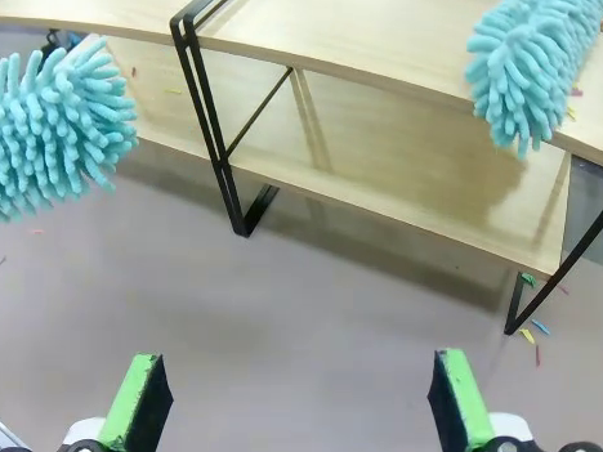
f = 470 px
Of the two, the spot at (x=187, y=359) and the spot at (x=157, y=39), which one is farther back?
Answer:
spot at (x=187, y=359)
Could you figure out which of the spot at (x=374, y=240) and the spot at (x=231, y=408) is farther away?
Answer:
spot at (x=374, y=240)
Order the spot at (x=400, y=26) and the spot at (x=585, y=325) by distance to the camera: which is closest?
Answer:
spot at (x=400, y=26)
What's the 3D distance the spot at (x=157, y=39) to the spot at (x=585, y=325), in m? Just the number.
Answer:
0.65
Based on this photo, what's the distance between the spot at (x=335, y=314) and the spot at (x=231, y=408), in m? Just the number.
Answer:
0.18
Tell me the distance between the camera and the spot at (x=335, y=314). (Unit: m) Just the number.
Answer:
0.61
